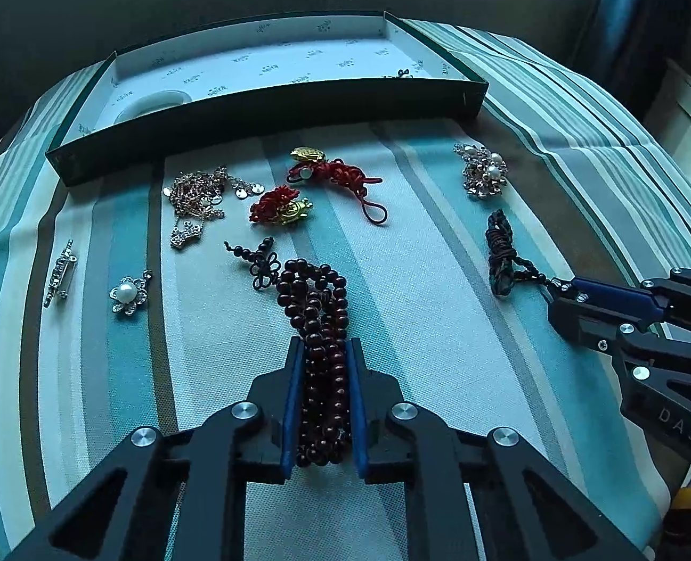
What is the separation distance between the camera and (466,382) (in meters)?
0.128

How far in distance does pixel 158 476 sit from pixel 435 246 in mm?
152

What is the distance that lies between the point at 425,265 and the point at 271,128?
13.4cm

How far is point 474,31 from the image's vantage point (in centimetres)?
48.3

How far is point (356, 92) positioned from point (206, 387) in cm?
19.2

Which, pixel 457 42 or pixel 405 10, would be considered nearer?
pixel 457 42

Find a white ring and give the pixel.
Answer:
(156, 103)

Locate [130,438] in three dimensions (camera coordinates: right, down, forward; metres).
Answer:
(-0.052, 0.040, 0.061)

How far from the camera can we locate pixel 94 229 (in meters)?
0.150

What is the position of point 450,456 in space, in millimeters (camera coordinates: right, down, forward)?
(24, 39, 63)

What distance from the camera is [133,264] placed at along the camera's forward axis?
142 millimetres

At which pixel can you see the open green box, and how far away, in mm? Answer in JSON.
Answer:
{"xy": [273, 108], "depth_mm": 183}

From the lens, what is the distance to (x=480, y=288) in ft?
0.498

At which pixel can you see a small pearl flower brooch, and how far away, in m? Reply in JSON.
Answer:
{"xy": [129, 293], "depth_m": 0.128}

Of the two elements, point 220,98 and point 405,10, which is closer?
point 220,98

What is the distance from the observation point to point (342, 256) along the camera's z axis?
155mm

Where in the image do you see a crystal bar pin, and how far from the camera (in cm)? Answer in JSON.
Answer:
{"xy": [60, 273], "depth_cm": 12.4}

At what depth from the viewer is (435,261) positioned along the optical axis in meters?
0.158

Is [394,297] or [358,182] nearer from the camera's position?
[394,297]

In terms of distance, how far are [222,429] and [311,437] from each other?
0.140 ft

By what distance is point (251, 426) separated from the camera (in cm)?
7.3

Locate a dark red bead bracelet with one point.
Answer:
(318, 329)
